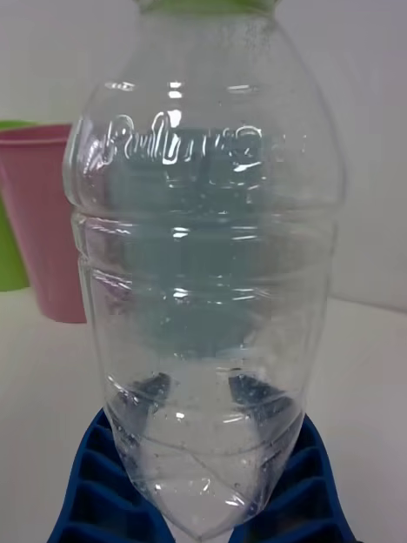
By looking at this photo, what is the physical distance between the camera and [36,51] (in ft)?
1.76

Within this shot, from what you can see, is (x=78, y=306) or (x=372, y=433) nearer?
(x=372, y=433)

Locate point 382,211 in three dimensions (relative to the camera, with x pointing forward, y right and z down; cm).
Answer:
(37.9, 19.7, -6.6)

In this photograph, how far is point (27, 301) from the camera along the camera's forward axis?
47.0 centimetres

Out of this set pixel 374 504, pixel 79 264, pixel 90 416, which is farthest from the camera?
pixel 79 264

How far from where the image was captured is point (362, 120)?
0.34 meters

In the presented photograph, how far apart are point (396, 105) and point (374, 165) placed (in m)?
0.06

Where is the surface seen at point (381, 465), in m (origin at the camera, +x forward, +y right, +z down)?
(0.261, 0.137, 0.150)

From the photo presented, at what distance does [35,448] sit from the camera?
10.88 inches

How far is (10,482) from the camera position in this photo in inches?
9.94

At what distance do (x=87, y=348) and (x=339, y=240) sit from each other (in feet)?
1.06

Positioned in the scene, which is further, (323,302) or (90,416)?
(323,302)

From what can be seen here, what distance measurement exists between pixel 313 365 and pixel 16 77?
0.64 m

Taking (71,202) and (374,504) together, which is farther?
(71,202)

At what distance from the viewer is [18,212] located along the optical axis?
0.36 m

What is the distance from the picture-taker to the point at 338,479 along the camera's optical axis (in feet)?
0.83

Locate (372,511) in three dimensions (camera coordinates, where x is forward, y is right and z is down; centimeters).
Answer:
(23.3, 11.7, 16.6)

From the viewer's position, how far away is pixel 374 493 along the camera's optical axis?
24.3cm

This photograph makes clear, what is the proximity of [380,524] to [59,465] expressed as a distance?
0.24 meters

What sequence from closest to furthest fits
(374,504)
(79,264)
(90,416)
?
(374,504)
(90,416)
(79,264)

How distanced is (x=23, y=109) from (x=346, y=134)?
538 mm

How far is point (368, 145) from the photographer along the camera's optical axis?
0.35 meters

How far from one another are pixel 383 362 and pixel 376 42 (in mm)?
309
